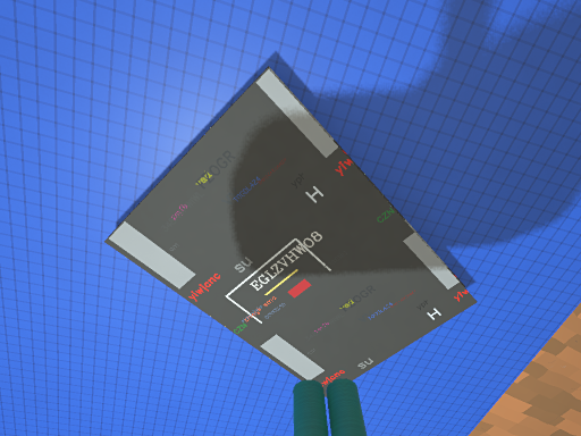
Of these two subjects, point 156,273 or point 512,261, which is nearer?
point 156,273

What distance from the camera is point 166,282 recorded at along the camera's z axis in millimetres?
195

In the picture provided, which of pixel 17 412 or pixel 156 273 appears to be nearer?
pixel 156 273

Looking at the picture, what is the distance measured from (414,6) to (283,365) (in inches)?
8.48

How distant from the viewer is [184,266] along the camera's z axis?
19.1cm

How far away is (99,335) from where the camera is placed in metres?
0.233

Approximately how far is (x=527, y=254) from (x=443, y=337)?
0.261ft

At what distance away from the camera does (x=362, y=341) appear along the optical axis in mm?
221

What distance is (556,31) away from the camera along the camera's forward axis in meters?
0.159

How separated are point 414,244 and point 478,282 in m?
0.069

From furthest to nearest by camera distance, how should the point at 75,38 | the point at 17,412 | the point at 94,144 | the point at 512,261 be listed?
the point at 17,412, the point at 512,261, the point at 94,144, the point at 75,38

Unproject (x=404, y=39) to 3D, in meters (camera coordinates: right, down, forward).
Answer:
(0.053, -0.083, 0.158)

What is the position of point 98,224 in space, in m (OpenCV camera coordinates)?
(-0.110, 0.004, 0.195)

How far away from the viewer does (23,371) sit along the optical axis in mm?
246

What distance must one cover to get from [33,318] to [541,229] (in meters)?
0.326

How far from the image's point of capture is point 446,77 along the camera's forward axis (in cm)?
16.6

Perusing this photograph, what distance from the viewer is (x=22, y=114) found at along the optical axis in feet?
0.549

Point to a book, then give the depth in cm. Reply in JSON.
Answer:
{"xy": [289, 243], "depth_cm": 18.6}
